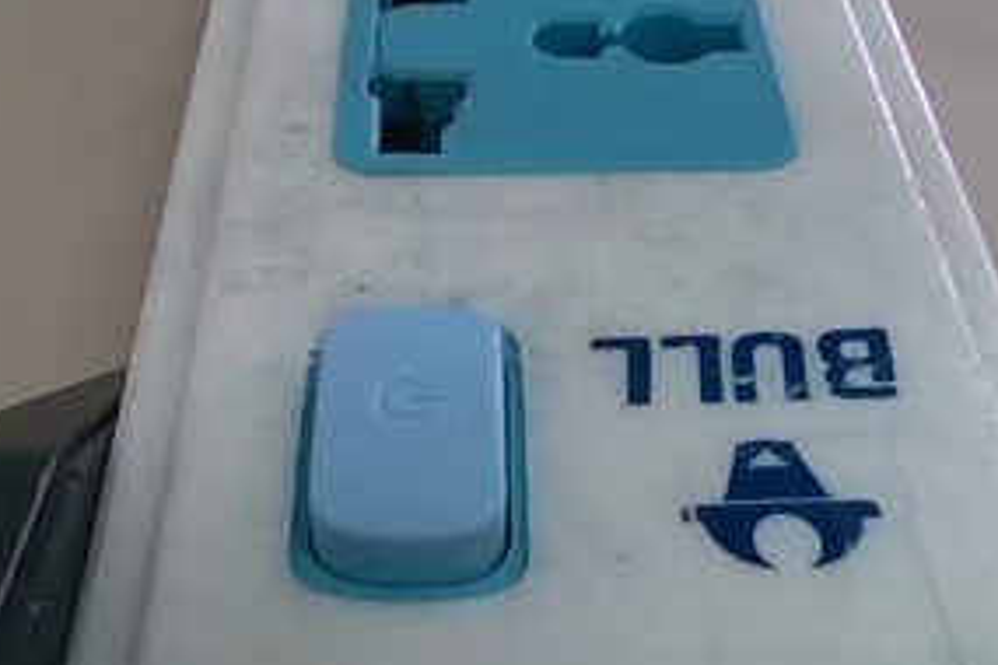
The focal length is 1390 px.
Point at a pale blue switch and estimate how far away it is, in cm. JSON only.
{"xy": [411, 456], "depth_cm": 7.5}
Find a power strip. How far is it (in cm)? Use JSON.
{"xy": [583, 264], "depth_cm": 8.9}
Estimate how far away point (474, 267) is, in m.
0.09
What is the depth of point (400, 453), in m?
0.07
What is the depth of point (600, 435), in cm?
7.9
